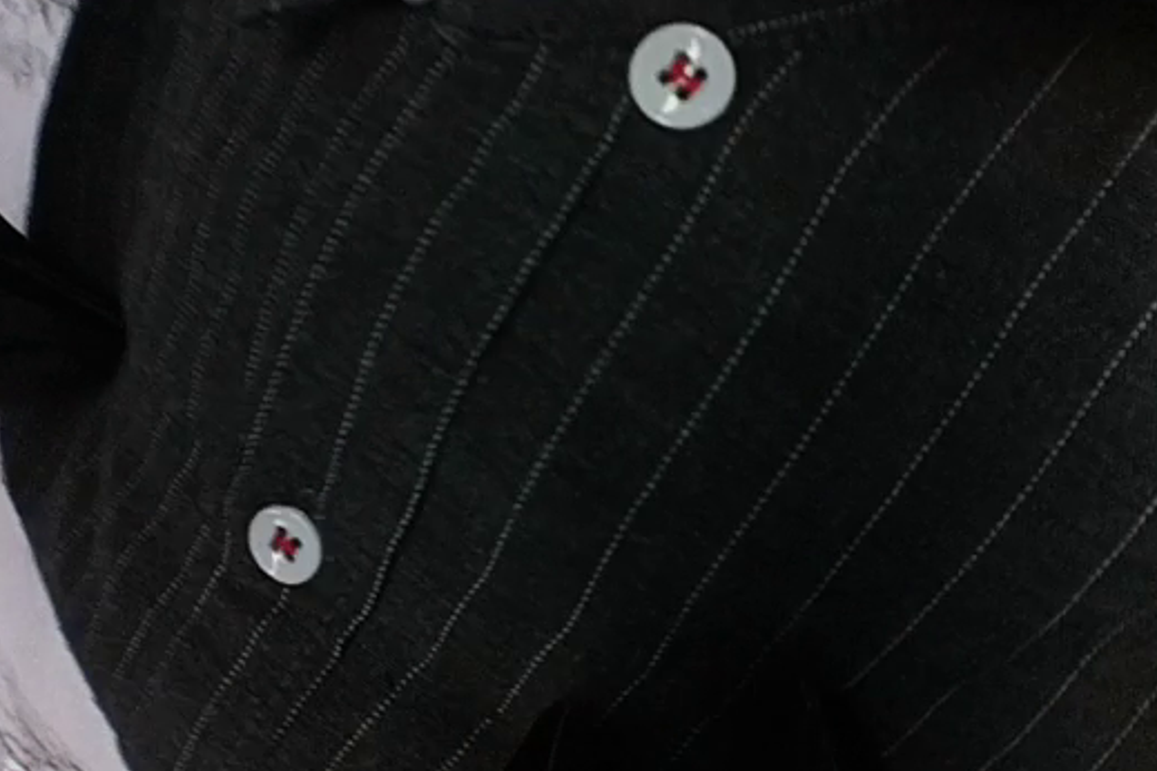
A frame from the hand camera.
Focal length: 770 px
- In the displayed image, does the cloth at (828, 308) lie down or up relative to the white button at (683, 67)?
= down
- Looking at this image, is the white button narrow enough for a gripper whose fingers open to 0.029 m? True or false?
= True
